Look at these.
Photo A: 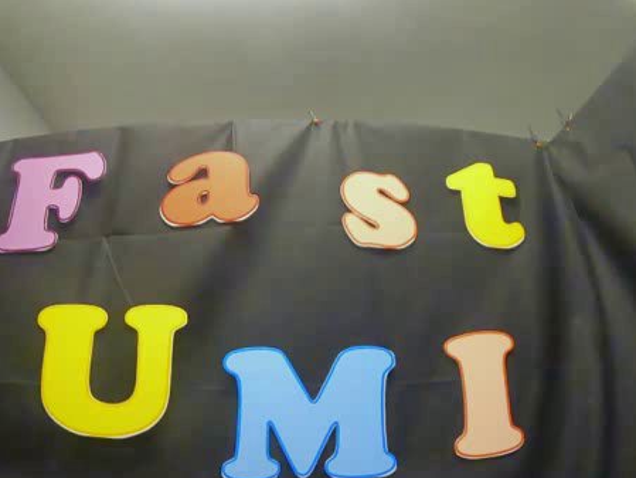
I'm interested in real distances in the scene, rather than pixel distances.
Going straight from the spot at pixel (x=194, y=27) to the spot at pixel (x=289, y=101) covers 78 centimetres.
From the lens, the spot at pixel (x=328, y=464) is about 81 centimetres away.
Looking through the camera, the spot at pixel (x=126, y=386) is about 85 centimetres away.
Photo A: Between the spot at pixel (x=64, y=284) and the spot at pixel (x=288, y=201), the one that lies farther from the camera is the spot at pixel (x=288, y=201).
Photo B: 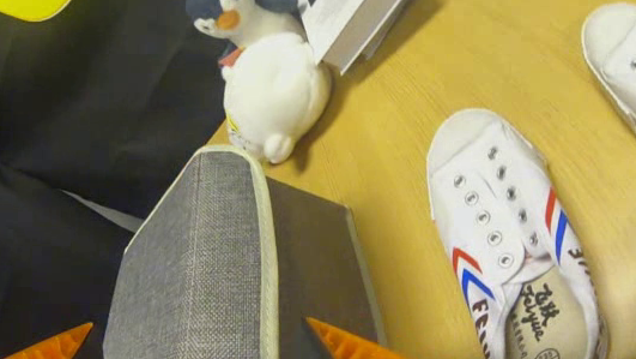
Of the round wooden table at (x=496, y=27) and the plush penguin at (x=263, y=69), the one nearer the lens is the round wooden table.
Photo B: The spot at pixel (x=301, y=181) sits 51 centimetres from the camera.
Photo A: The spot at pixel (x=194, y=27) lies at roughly 231 centimetres from the camera.
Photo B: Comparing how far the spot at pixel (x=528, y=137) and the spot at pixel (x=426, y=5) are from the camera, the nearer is the spot at pixel (x=528, y=137).
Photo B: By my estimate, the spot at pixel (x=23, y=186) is 87 centimetres from the camera.
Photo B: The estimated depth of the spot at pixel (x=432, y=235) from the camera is 33 centimetres.
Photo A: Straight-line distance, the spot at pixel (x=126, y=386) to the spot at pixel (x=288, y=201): 62 centimetres.
